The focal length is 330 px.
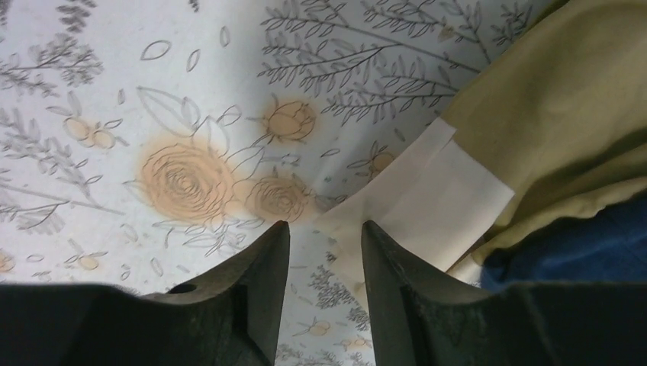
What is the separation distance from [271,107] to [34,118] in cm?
9.5

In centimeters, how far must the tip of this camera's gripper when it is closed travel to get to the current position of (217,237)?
5.7

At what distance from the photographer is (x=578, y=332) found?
3.1 centimetres

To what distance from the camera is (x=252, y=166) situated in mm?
146

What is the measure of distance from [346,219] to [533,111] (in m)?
0.087

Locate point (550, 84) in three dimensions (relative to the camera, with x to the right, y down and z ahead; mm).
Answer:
(80, -37, 117)

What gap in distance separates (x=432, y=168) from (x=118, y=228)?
0.150 meters

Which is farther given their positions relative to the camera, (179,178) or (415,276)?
(179,178)

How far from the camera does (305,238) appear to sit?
0.550ft

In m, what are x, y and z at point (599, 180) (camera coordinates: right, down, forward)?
(0.112, -0.003, 0.134)

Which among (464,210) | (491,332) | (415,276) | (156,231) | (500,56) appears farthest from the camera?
(156,231)

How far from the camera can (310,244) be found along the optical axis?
170mm

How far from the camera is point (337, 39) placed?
121 mm

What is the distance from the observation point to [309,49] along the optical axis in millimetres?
122

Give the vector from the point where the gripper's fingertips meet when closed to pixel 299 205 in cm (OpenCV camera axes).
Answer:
(-1.2, -0.9, 0.8)

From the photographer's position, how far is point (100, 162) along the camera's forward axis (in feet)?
0.467

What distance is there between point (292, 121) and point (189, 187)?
0.057 m

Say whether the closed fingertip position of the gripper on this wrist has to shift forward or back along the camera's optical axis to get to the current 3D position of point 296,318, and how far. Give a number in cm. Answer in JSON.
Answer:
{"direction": "forward", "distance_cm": 5.0}

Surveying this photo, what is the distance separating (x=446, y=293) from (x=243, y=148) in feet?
0.336

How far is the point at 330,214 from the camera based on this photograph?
0.517ft

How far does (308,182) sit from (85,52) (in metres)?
0.098

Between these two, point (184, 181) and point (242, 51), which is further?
point (184, 181)

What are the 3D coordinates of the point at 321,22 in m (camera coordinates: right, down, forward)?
(-0.002, -0.059, 0.118)

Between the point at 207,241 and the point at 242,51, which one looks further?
the point at 207,241

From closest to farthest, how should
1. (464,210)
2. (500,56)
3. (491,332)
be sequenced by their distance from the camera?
(491,332)
(500,56)
(464,210)

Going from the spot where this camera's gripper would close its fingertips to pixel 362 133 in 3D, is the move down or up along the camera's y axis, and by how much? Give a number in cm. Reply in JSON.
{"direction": "up", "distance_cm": 4.1}

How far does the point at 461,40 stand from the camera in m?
0.122
